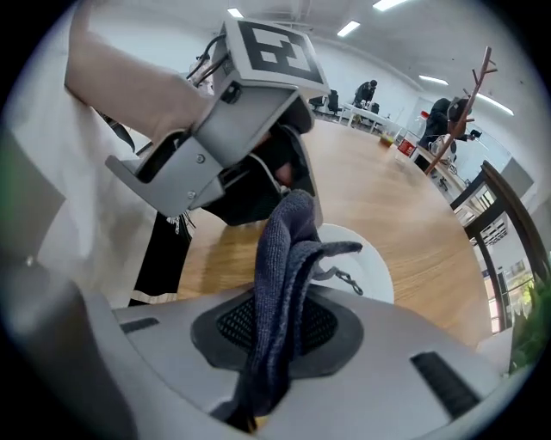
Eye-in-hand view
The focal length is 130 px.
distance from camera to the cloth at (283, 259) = 6.2 cm
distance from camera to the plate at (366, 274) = 13.1 cm
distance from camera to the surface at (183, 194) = 8.5 cm
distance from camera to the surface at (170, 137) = 7.3 cm
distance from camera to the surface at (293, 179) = 11.1 cm
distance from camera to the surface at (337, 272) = 13.0 cm
